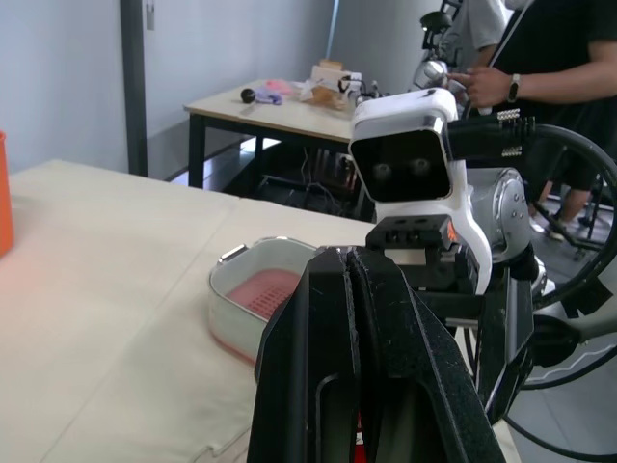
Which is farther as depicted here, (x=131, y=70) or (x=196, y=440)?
(x=131, y=70)

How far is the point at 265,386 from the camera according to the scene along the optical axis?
6.0 centimetres

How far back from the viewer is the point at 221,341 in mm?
403

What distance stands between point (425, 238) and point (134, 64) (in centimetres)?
116.9

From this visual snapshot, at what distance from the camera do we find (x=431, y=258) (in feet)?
0.546

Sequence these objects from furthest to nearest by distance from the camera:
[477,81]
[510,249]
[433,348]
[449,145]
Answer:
[477,81]
[510,249]
[449,145]
[433,348]

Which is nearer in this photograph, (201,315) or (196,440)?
(196,440)

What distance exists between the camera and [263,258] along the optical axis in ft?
1.628

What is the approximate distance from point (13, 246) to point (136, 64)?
0.783m

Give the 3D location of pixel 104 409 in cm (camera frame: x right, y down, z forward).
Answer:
(-17.6, 15.0, 31.8)

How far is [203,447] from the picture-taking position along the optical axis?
0.982 feet

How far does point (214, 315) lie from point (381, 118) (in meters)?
0.288

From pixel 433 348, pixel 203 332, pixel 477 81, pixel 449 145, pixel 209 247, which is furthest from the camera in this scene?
pixel 477 81

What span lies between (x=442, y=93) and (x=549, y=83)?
37.14 inches

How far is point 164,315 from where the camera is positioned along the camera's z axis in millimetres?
425

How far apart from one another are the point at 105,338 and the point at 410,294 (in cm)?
40.2

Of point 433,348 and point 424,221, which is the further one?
point 424,221

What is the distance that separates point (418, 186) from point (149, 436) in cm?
29.0

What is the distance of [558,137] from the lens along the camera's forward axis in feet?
0.563

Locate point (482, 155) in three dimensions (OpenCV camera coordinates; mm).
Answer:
(70, -31, 156)

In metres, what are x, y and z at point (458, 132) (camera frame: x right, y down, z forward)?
(0.059, -0.040, 0.154)

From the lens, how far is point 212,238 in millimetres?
593

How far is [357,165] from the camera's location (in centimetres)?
17.3
